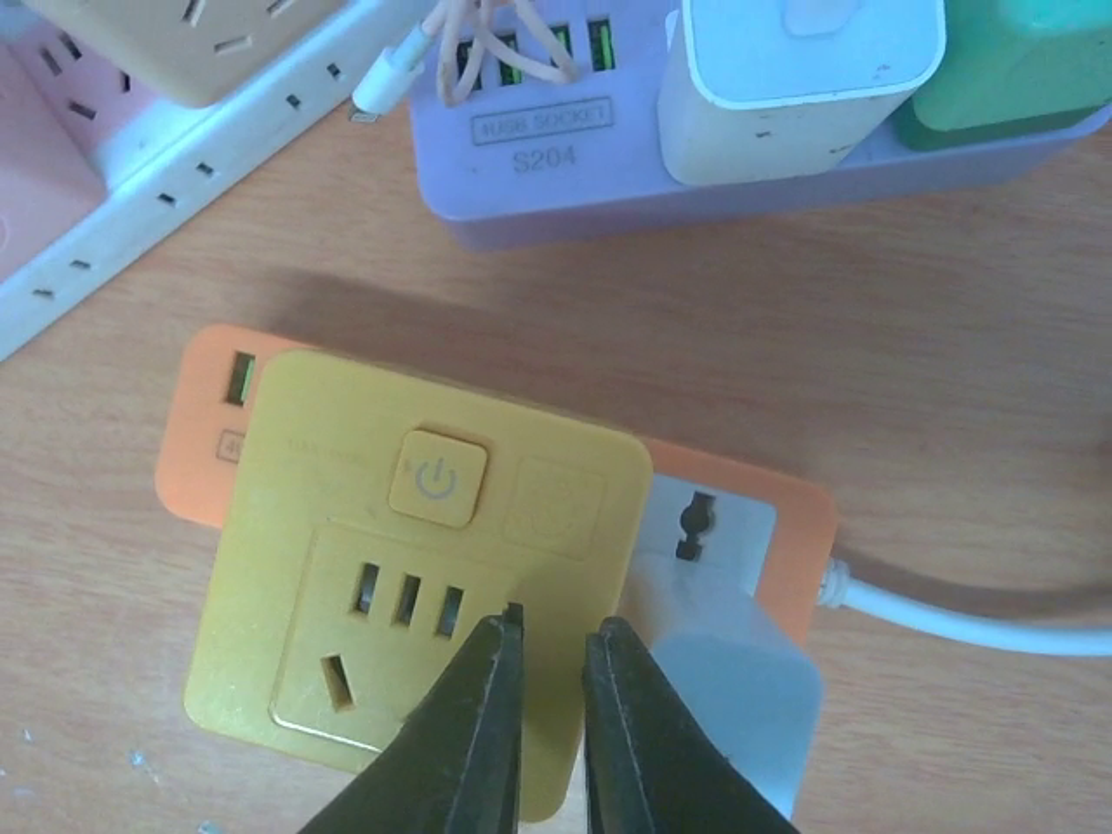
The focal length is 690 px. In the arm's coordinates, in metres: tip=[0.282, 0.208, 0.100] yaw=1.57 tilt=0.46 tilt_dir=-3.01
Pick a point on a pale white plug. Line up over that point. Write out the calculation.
Pale white plug: pixel (721, 695)
Going straight down, the gripper lands at: (555, 653)
Offset right in the picture ≈ 0.025 m
Offset up in the picture ≈ -0.009 m
Picture right, in the arm's axes = (cos(yaw), sin(yaw)) = (cos(1.57), sin(1.57)) = (0.001, 1.000)
Picture up, in the arm's axes = (-sin(yaw), cos(yaw)) = (-1.000, 0.001)
Move = offset right × picture right + offset up × picture up = 0.025 × (0.001, 1.000) + (-0.009) × (-1.000, 0.001) = (0.009, 0.025) m
New position = tip + move = (0.282, 0.208) + (0.009, 0.025) = (0.291, 0.233) m
Distance to move = √(0.009² + 0.025²) = 0.027 m
Already lined up (within 0.02 m)? 0.027 ≥ 0.02, so no
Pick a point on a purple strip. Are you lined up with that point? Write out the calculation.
Purple strip: pixel (591, 191)
Going straight down, the gripper lands at: (555, 653)
Offset right in the picture ≈ 0.004 m
Offset up in the picture ≈ 0.085 m
Picture right, in the arm's axes = (cos(yaw), sin(yaw)) = (cos(1.57), sin(1.57)) = (0.001, 1.000)
Picture up, in the arm's axes = (-sin(yaw), cos(yaw)) = (-1.000, 0.001)
Move = offset right × picture right + offset up × picture up = 0.004 × (0.001, 1.000) + 0.085 × (-1.000, 0.001) = (-0.085, 0.004) m
New position = tip + move = (0.282, 0.208) + (-0.085, 0.004) = (0.197, 0.212) m
Distance to move = √((-0.085)² + 0.004²) = 0.085 m
Lined up (within 0.02 m)? 0.085 ≥ 0.02, so no
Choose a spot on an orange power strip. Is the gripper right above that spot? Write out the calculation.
Orange power strip: pixel (791, 522)
Going straight down, the gripper lands at: (555, 653)
Offset right in the picture ≈ 0.049 m
Offset up in the picture ≈ 0.010 m
Picture right, in the arm's axes = (cos(yaw), sin(yaw)) = (cos(1.57), sin(1.57)) = (0.001, 1.000)
Picture up, in the arm's axes = (-sin(yaw), cos(yaw)) = (-1.000, 0.001)
Move = offset right × picture right + offset up × picture up = 0.049 × (0.001, 1.000) + 0.010 × (-1.000, 0.001) = (-0.010, 0.049) m
New position = tip + move = (0.282, 0.208) + (-0.010, 0.049) = (0.272, 0.257) m
Distance to move = √((-0.010)² + 0.049²) = 0.050 m
Lined up (within 0.02 m)? 0.050 ≥ 0.02, so no
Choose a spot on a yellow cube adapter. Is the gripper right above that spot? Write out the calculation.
Yellow cube adapter: pixel (417, 574)
Going straight down, the gripper lands at: (555, 653)
Offset right in the picture ≈ -0.019 m
Offset up in the picture ≈ 0.011 m
Picture right, in the arm's axes = (cos(yaw), sin(yaw)) = (cos(1.57), sin(1.57)) = (0.001, 1.000)
Picture up, in the arm's axes = (-sin(yaw), cos(yaw)) = (-1.000, 0.001)
Move = offset right × picture right + offset up × picture up = -0.019 × (0.001, 1.000) + 0.011 × (-1.000, 0.001) = (-0.011, -0.019) m
New position = tip + move = (0.282, 0.208) + (-0.011, -0.019) = (0.271, 0.189) m
Distance to move = √((-0.011)² + (-0.019)²) = 0.022 m
Lined up (within 0.02 m)? 0.022 ≥ 0.02, so no
